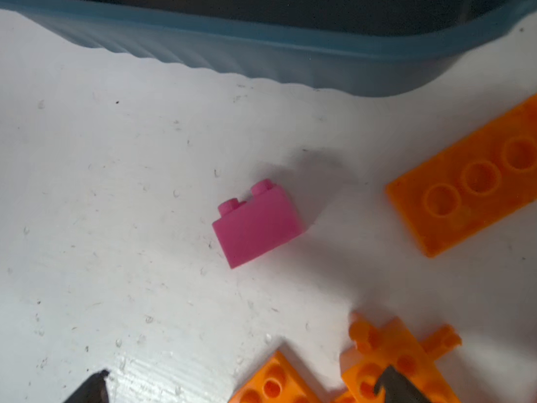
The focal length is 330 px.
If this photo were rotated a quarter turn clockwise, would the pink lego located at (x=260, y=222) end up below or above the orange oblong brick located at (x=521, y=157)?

above

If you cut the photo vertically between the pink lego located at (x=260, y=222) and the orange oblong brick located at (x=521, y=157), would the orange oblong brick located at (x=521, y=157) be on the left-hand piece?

no

